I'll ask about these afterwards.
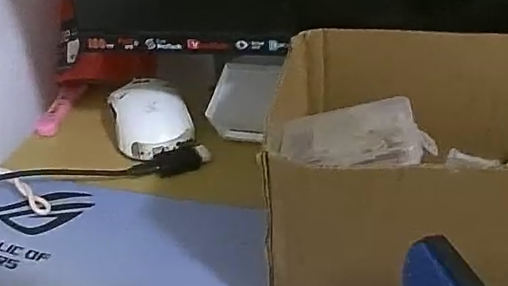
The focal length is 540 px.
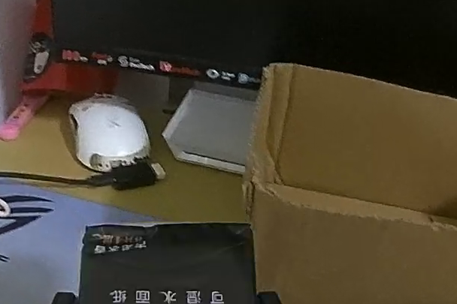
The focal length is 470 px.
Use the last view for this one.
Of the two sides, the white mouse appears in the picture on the left.
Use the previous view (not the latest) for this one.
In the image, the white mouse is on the left.
